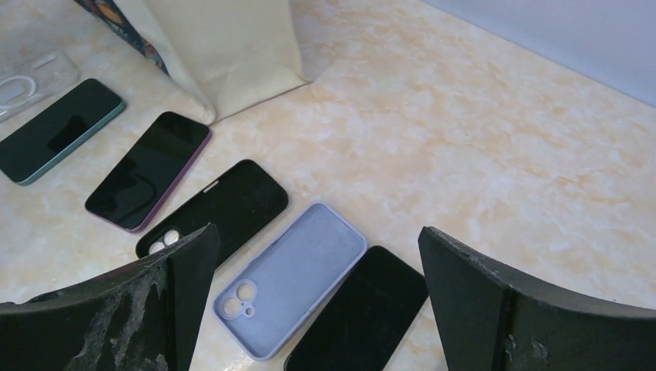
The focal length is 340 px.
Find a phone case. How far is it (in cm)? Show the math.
Location: (290, 276)
Endpoints: (234, 336), (346, 221)
Size in pixels = √((346 - 234)² + (336 - 221)²) = 161 px
True size ≈ 15.2 cm
Depth = focal length × true size / size in pixels = 340 × 15.2 / 161 = 32.1 cm
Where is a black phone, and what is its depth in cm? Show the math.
Location: (126, 200)
Endpoints: (108, 221), (194, 121)
Size in pixels = √((194 - 108)² + (221 - 121)²) = 132 px
True size ≈ 14.4 cm
Depth = focal length × true size / size in pixels = 340 × 14.4 / 132 = 37.1 cm
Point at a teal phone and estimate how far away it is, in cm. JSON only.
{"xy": [37, 146], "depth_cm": 38.3}
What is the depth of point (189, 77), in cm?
36.7
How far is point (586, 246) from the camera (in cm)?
34.5
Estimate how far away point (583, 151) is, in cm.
39.6
